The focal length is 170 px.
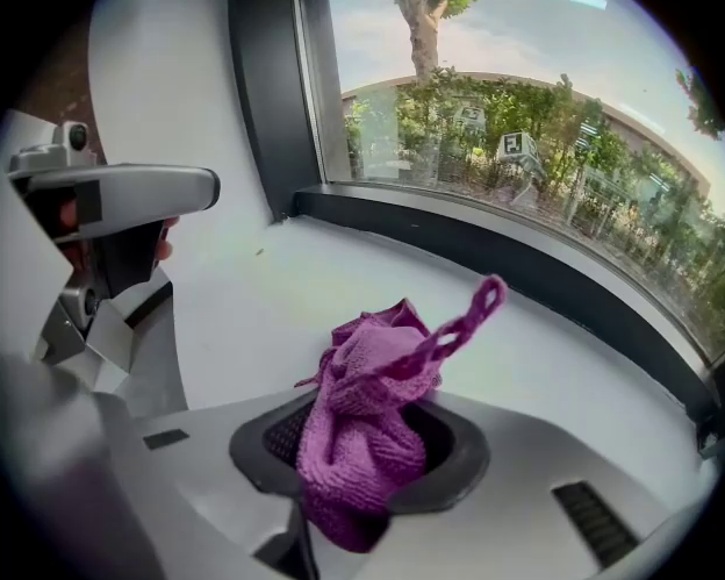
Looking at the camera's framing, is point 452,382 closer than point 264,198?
Yes

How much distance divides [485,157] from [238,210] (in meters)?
0.426

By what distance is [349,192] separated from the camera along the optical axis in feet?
0.881

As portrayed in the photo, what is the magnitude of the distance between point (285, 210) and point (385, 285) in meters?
0.286

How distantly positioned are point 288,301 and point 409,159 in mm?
276

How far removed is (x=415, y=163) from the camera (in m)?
0.237

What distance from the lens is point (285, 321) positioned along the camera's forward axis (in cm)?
16.3

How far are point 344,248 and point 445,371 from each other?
195 millimetres

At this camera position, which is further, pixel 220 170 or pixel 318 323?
pixel 220 170

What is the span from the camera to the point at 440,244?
193 mm

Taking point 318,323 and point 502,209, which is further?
point 502,209

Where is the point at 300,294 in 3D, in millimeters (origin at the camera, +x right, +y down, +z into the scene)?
(-68, 5, 187)

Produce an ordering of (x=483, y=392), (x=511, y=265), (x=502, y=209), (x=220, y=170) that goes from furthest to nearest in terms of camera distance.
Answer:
(x=220, y=170), (x=502, y=209), (x=511, y=265), (x=483, y=392)

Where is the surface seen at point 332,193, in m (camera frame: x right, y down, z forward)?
(-0.050, -0.162, 0.272)

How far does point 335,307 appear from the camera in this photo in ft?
0.559

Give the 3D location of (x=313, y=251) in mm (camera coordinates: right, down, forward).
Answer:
(-72, -56, 247)

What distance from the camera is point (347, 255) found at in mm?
230

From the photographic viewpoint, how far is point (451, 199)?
216 mm

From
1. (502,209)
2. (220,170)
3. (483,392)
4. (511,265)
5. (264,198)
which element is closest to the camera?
(483,392)

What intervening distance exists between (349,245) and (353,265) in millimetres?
48

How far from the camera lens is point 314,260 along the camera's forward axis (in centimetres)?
23.0

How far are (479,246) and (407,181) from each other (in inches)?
6.90

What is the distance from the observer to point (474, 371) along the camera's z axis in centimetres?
11.1
